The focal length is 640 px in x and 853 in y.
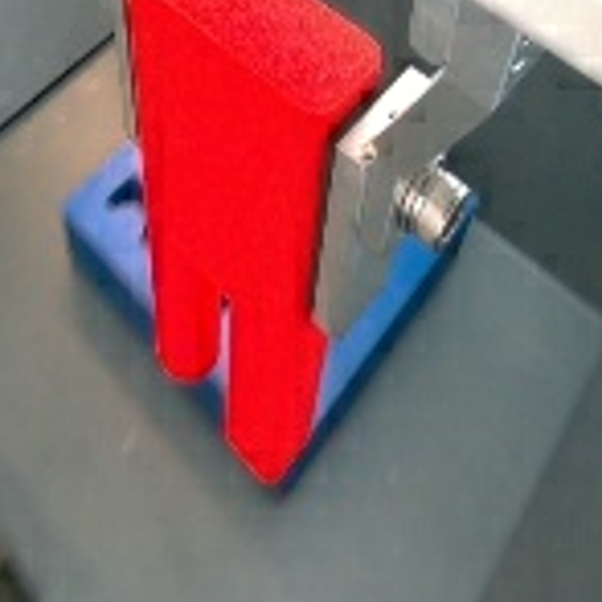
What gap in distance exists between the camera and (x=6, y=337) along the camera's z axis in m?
0.467

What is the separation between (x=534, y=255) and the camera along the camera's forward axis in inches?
21.86

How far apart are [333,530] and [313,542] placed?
16 millimetres

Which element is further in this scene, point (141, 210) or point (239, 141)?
point (141, 210)

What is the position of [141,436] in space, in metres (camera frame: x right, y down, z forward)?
(-0.114, 0.073, 0.446)

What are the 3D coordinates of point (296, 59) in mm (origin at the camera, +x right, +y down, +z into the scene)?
(-1, -32, 114)

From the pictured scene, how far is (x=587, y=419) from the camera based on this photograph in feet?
1.582

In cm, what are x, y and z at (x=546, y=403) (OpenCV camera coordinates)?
(18.1, 5.7, 50.0)

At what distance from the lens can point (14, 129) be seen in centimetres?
56.4

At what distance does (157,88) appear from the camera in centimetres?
13.6

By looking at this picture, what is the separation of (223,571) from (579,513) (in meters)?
0.229

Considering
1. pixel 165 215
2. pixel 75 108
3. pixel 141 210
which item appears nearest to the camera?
pixel 165 215

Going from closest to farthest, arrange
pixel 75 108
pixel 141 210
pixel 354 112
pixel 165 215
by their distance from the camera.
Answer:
pixel 354 112
pixel 165 215
pixel 141 210
pixel 75 108

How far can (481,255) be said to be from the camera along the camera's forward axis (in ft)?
1.825

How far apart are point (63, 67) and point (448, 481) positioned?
1.462 feet

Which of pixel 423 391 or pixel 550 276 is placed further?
pixel 550 276

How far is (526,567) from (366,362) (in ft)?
0.455

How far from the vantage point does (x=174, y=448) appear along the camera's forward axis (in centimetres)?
44.5

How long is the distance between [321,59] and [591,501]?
385mm

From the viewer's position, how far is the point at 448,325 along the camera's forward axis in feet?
1.709

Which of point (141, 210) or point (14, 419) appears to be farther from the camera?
point (141, 210)

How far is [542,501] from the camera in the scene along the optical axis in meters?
0.451

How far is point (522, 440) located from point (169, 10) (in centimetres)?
42.1
